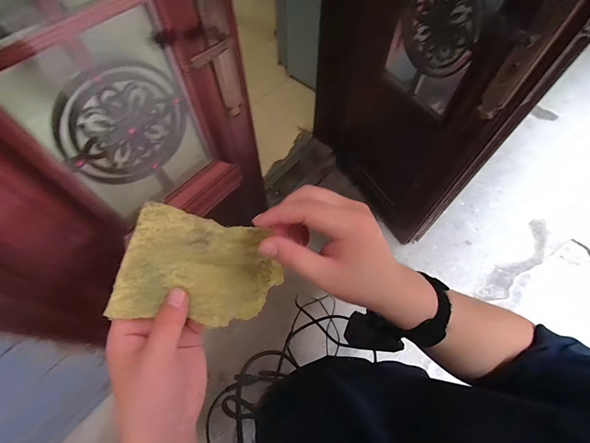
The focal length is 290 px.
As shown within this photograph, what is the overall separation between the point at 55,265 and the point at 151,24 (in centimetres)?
65.3

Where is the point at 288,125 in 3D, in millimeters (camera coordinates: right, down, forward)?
(-49, -705, 2146)

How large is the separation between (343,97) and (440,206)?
33.27 inches

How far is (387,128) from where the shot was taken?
4.956 ft

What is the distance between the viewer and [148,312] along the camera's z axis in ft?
0.764

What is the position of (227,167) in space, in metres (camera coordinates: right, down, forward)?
(-0.239, -0.192, 1.033)

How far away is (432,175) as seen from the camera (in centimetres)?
133.4

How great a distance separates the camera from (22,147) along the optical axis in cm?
55.1

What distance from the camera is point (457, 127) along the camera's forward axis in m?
1.070

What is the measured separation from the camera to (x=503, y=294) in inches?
61.39

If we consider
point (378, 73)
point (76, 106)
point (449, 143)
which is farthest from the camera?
point (378, 73)

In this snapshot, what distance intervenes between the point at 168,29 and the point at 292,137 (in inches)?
62.27

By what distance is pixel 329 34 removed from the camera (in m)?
1.571

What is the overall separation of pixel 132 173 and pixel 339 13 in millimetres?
1300

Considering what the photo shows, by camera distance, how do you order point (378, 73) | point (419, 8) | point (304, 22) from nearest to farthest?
point (419, 8), point (378, 73), point (304, 22)

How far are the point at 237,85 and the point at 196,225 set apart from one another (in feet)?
2.264

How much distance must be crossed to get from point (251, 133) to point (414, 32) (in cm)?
67.1

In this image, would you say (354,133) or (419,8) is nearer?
(419,8)

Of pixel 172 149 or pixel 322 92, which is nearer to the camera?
pixel 172 149

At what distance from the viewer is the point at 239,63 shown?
779mm

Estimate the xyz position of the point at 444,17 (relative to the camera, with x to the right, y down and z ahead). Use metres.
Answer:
(0.470, -0.639, 0.917)

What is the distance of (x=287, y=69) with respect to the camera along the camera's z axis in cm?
256.4
